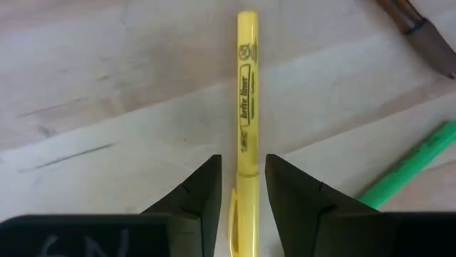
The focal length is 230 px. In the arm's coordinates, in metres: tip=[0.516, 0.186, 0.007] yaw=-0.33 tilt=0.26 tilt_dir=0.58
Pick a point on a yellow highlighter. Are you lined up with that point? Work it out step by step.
Yellow highlighter: at (245, 107)
Where the gripper would land: (249, 166)
Error right in the picture: about -0.002 m
Error up in the picture: about 0.028 m
Picture right, in the arm's axes = (cos(yaw), sin(yaw)) = (cos(-0.33), sin(-0.33)) = (0.946, -0.324)
Picture up, in the arm's axes = (-sin(yaw), cos(yaw)) = (0.324, 0.946)
Move = error right * picture right + error up * picture up = -0.002 * (0.946, -0.324) + 0.028 * (0.324, 0.946) = (0.007, 0.027) m
Target = tip + move = (0.516, 0.186) + (0.007, 0.027) = (0.523, 0.213) m
Length of the move = sqrt(0.007^2 + 0.027^2) = 0.028 m
Lined up (within 0.02 m)? 0.028 >= 0.02, so no
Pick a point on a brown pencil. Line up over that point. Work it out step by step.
Brown pencil: at (417, 28)
Where the gripper would land: (249, 166)
Error right in the picture: about 0.090 m
Error up in the picture: about 0.069 m
Picture right, in the arm's axes = (cos(yaw), sin(yaw)) = (cos(-0.33), sin(-0.33)) = (0.946, -0.324)
Picture up, in the arm's axes = (-sin(yaw), cos(yaw)) = (0.324, 0.946)
Move = error right * picture right + error up * picture up = 0.090 * (0.946, -0.324) + 0.069 * (0.324, 0.946) = (0.107, 0.036) m
Target = tip + move = (0.516, 0.186) + (0.107, 0.036) = (0.623, 0.222) m
Length of the move = sqrt(0.107^2 + 0.036^2) = 0.113 m
Lined up already (within 0.02 m)? 0.113 >= 0.02, so no
